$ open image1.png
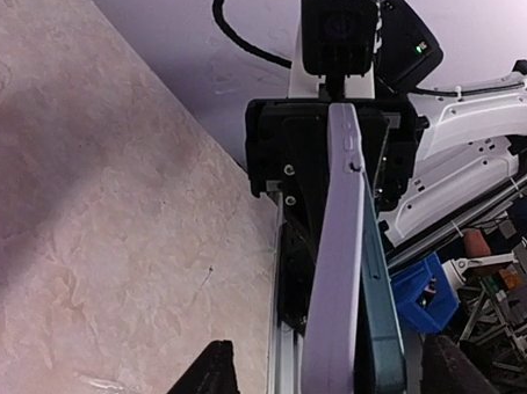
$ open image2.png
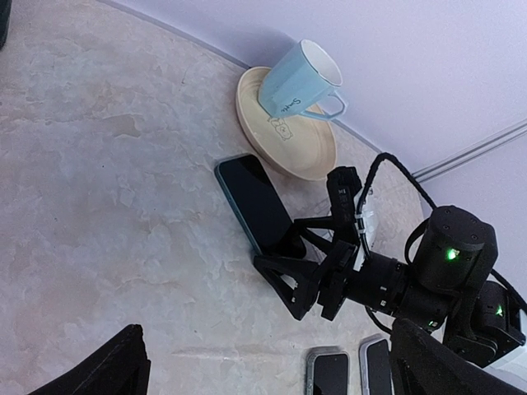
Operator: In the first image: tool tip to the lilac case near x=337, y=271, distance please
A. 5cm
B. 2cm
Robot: B. 2cm
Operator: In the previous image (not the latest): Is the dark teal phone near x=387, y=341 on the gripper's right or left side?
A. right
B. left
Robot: A. right
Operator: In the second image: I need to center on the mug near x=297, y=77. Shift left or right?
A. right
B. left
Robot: A. right
